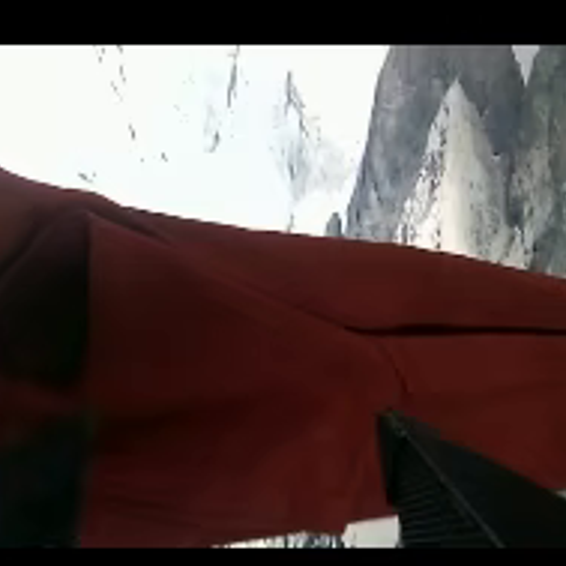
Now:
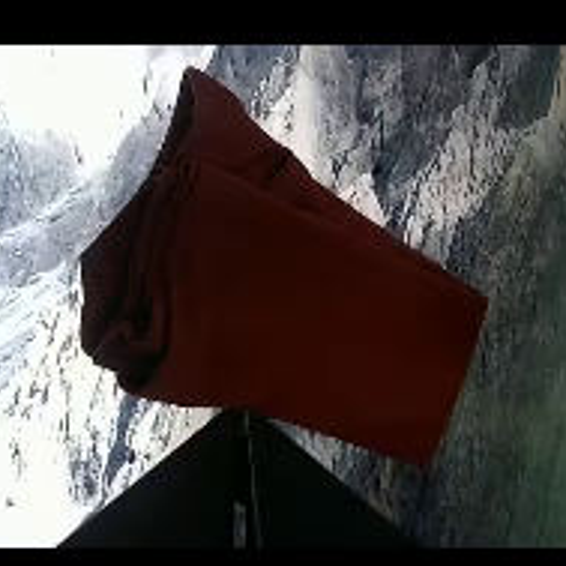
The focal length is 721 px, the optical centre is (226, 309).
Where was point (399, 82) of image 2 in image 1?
[547, 170]
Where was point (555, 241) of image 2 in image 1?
out of view
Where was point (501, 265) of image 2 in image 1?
out of view
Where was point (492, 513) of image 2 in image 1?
out of view
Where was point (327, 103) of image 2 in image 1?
[476, 211]
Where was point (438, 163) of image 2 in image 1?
out of view
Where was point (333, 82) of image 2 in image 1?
[481, 186]
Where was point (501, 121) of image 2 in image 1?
out of view
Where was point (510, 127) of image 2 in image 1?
out of view
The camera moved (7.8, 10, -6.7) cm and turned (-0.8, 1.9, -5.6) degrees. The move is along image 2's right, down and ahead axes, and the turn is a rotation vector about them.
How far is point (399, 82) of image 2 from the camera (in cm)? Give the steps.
Match in image 1: (547, 170)
Lens distortion: small
With the camera's turn undone = (547, 170) rotated by (0.8, -1.9, 5.6) degrees = (532, 192)
Parallax in x = 532 − 399 = 133 px
Pixels from centre = 532 − 226 = 306 px
Depth = (focal length × move right − pixels from centre × move ahead) ÷ parallax = (721 × 7.8 − 306 × (-6.7)) ÷ 133 = (5623.8 − (-2050.2)) ÷ 133 = 7674 ÷ 133 = 57.7 cm
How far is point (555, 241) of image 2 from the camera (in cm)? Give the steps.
Match in image 1: out of view, so can't triangulate
Depth ≈ 69.8 cm
